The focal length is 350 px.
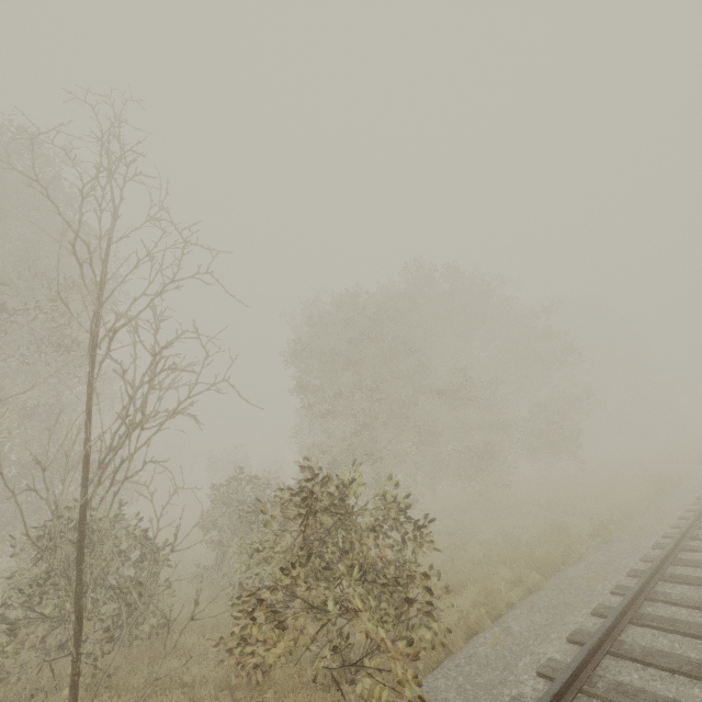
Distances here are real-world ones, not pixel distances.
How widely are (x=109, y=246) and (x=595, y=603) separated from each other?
11083mm

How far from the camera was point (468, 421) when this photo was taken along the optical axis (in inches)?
750

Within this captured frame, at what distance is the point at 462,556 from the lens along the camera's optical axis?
1039 centimetres

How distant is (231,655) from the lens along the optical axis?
17.6ft

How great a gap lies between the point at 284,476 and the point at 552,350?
23.8 meters

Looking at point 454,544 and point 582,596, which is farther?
point 454,544

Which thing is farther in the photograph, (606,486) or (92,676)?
(606,486)

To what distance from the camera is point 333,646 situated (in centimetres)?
511

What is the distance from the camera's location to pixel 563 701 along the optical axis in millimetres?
4043

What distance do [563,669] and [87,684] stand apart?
25.5ft

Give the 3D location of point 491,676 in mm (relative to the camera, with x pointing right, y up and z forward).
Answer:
(2008, -4633, 5000)

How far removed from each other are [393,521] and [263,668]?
3554 mm

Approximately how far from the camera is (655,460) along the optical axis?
82.5 feet

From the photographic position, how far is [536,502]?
54.7 ft

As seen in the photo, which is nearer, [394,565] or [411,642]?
[411,642]

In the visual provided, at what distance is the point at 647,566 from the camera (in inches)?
292

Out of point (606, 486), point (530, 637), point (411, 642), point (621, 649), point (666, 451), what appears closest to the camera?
point (411, 642)

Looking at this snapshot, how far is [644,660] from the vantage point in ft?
14.9

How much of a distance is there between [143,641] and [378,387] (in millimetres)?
11139

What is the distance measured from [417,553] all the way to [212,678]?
411 centimetres

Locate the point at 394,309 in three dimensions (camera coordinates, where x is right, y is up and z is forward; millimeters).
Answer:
(2235, 2122, 18109)

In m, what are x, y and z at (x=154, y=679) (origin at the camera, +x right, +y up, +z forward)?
(-2.71, -4.53, 4.84)

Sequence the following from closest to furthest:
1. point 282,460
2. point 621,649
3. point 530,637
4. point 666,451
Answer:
point 621,649 < point 530,637 < point 666,451 < point 282,460
